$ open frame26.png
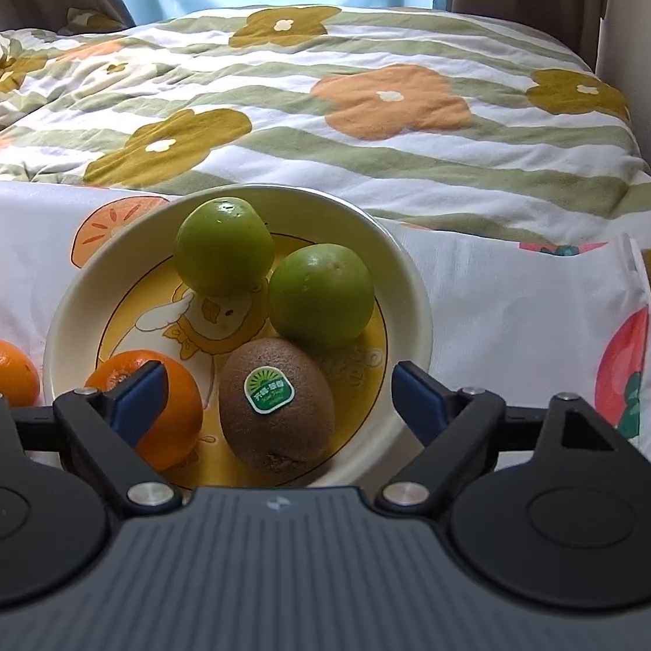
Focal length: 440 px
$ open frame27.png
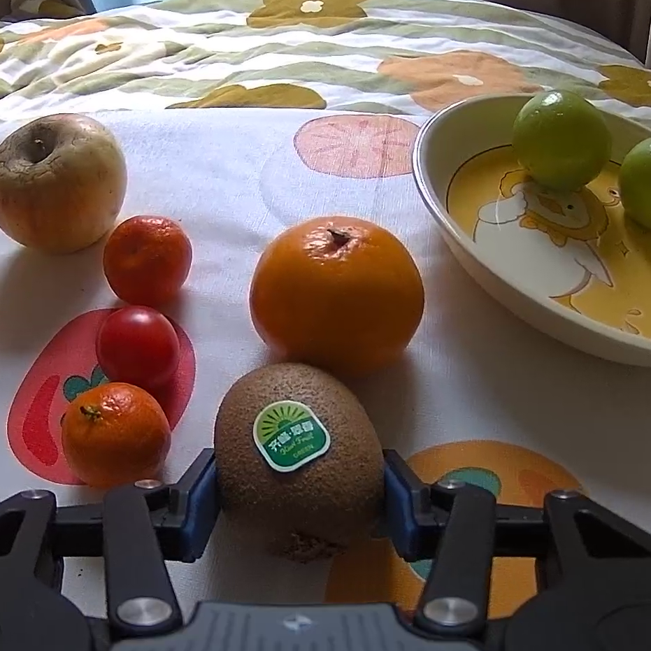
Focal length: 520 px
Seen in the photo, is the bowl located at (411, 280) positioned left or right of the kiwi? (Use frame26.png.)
right
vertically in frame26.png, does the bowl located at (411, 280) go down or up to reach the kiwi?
down
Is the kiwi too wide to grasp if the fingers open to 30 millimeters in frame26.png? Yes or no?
yes
